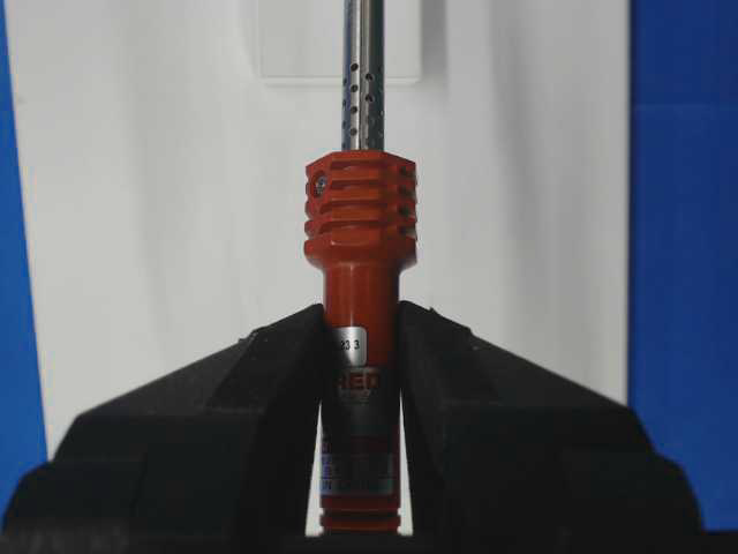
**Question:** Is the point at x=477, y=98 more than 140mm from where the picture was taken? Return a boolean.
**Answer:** True

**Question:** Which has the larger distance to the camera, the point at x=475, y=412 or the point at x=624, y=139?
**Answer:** point at x=624, y=139

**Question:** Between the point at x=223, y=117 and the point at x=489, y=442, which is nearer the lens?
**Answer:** point at x=489, y=442

